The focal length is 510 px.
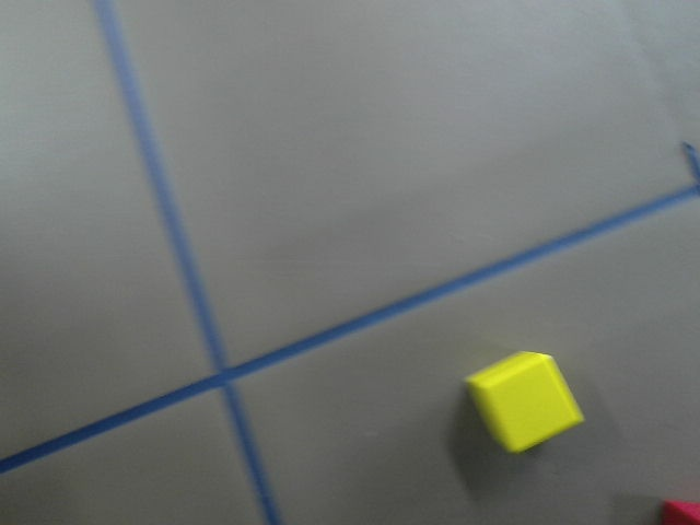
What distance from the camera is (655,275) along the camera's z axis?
1.286ft

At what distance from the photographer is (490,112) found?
0.411 meters

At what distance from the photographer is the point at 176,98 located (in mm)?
418

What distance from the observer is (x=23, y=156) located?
1.360 ft

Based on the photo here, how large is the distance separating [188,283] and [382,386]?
0.170 m

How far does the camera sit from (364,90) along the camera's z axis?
0.415m

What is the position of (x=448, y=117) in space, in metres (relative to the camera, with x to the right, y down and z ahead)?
(0.080, -0.120, 0.411)

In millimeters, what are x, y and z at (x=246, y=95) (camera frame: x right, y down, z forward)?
(-85, -139, 417)

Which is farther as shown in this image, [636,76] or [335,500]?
[636,76]

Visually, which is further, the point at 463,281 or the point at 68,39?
the point at 68,39

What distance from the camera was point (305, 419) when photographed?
38.5 cm

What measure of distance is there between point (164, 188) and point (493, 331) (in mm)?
283

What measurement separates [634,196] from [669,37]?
0.138 m

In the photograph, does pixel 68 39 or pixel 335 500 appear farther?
pixel 68 39

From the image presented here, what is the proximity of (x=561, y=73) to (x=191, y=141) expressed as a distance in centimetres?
30.5

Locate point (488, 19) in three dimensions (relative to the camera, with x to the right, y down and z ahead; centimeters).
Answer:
(11.4, -20.4, 42.0)

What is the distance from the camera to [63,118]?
41.8 cm

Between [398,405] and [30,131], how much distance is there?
0.371 meters

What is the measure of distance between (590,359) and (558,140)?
0.173m

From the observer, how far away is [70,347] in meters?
0.395

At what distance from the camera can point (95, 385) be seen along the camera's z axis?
1.284 ft
